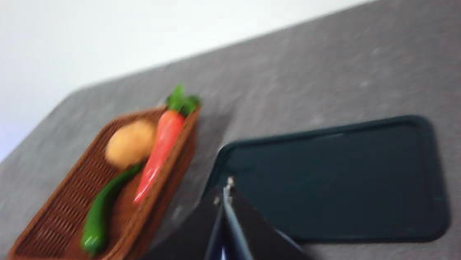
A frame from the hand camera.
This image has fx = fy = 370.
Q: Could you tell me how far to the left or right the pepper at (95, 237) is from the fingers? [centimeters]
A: That's 15.5 cm left.
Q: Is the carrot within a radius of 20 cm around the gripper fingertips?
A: no
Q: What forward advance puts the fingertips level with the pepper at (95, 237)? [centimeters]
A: Close to 26.7 cm.
